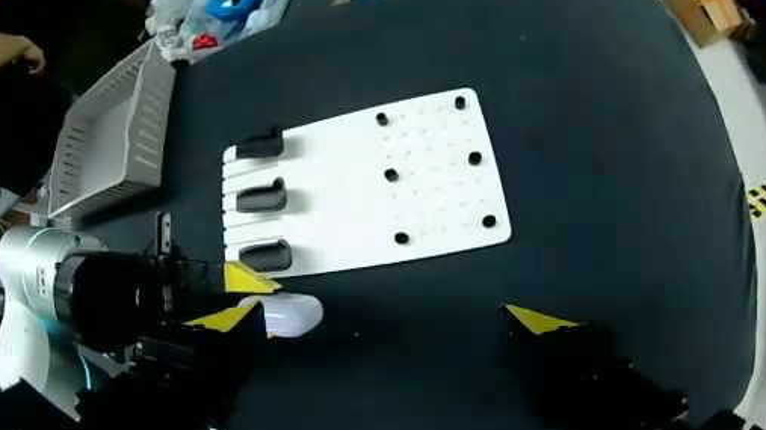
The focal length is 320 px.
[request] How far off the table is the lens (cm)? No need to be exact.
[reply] The camera is at 30 cm.
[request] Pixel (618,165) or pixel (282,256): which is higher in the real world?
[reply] It's pixel (282,256).
